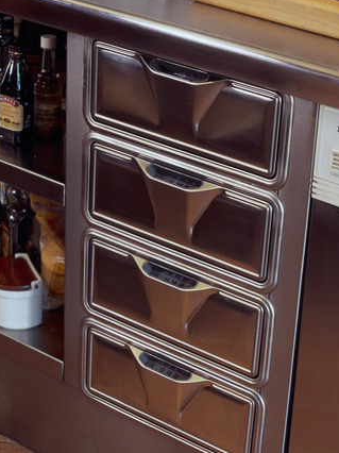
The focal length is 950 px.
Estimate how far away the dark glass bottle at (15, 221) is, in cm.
204.7
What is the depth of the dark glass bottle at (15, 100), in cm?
187.5
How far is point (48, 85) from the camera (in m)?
1.889
